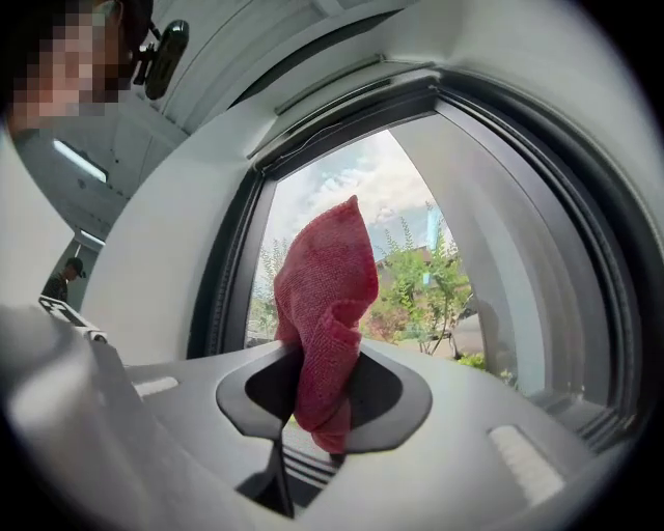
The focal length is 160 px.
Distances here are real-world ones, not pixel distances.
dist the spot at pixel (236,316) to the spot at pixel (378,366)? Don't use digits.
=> Thirty-eight centimetres
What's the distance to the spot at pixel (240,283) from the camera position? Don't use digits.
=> Thirty-seven centimetres
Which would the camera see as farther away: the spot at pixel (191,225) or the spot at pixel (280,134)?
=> The spot at pixel (280,134)
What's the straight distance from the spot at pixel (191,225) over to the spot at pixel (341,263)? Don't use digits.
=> Forty-four centimetres
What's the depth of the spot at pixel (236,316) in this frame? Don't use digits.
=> Thirty-four centimetres
